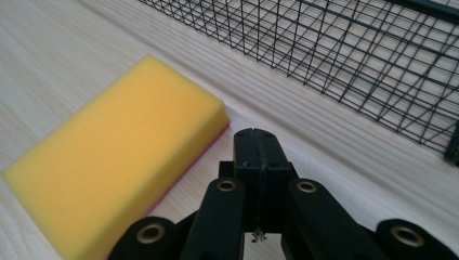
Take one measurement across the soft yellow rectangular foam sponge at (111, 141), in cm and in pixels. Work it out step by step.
Real size ~ 7.1 cm
Endpoints: (83, 107), (157, 198)
Size in the image = sqrt((157 - 83)**2 + (198 - 107)**2) = 117 px
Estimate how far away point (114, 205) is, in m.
0.114
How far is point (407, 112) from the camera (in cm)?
14.9
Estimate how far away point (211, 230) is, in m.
0.052
